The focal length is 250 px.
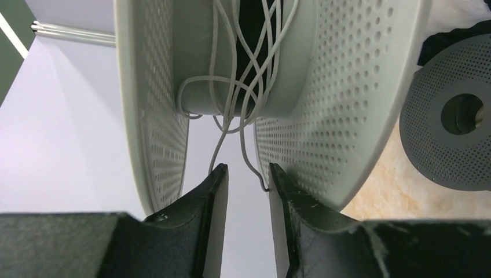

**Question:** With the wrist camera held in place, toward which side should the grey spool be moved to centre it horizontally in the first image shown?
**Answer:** left

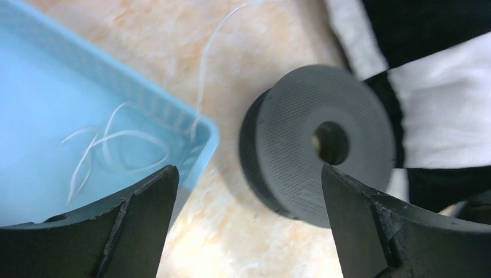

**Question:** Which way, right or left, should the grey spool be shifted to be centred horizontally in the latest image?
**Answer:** left

